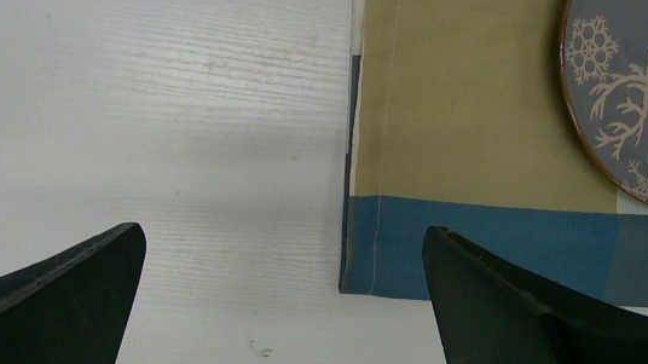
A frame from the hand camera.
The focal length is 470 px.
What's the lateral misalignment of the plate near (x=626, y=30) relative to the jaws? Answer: Roughly 20.9 cm to the right.
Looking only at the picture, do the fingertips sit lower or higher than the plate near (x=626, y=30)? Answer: The fingertips are lower in the picture.
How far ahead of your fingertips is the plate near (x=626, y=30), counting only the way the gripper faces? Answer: Around 17.8 cm forward.
